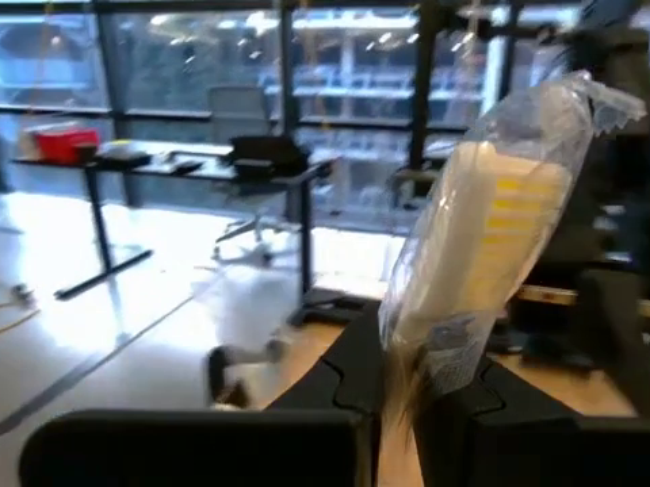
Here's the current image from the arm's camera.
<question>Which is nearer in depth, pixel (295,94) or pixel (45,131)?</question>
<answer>pixel (45,131)</answer>
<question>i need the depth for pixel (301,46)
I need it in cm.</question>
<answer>325 centimetres</answer>
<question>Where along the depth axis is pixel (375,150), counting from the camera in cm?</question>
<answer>334 centimetres</answer>
